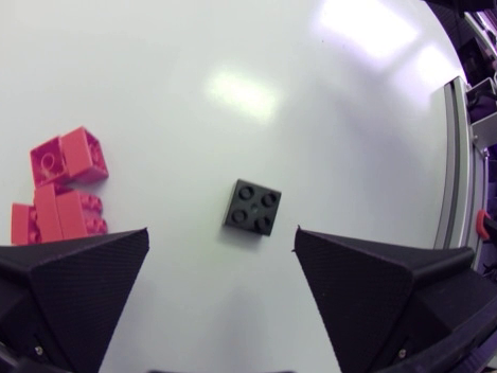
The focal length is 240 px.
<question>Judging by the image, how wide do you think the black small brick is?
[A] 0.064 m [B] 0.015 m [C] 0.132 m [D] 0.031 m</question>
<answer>D</answer>
